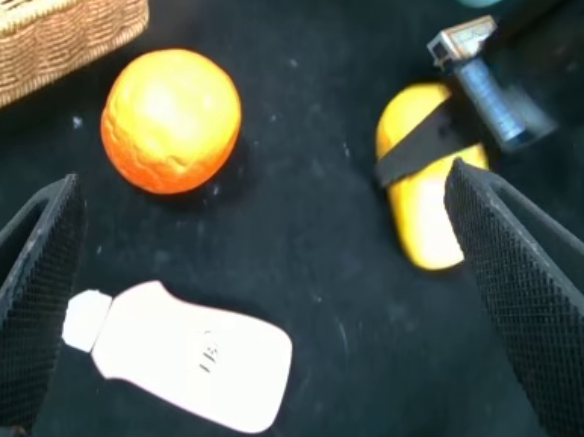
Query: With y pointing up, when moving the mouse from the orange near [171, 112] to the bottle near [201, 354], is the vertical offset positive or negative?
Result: Negative.
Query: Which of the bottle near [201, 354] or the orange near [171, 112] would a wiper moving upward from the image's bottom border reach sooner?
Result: The bottle.
